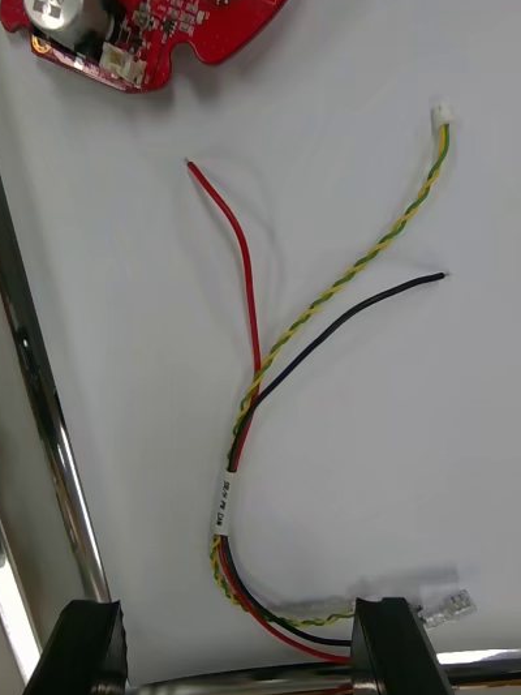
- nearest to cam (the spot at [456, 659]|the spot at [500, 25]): spot at [500, 25]
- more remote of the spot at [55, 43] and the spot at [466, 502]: spot at [466, 502]
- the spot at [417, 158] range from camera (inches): 5.6
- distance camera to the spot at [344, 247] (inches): 5.8
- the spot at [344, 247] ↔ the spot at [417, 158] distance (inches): 1.2
